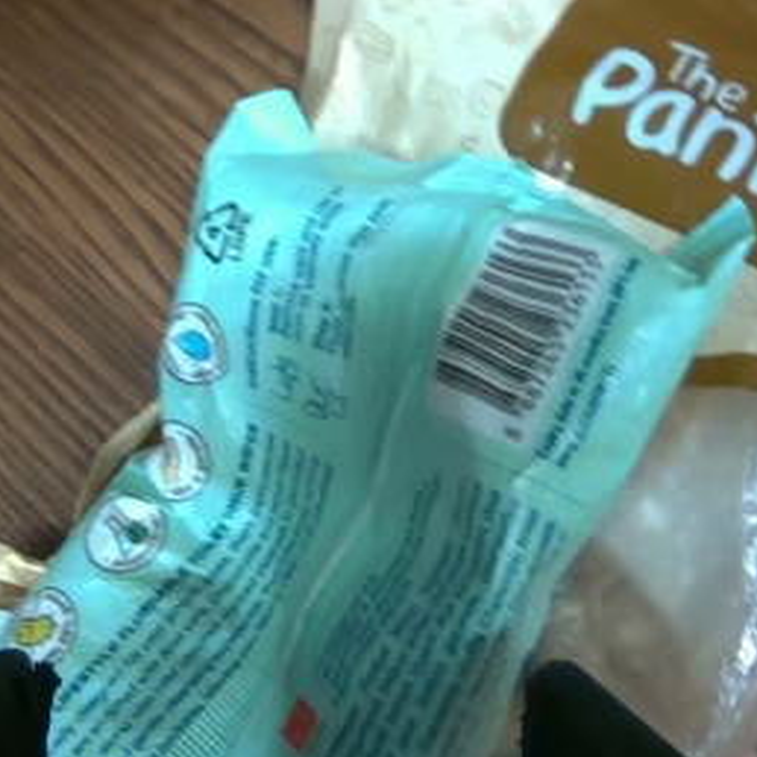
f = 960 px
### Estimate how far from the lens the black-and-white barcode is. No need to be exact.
Approximately 12 cm

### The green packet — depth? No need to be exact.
Approximately 12 cm

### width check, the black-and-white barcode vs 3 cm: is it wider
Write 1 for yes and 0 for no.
0

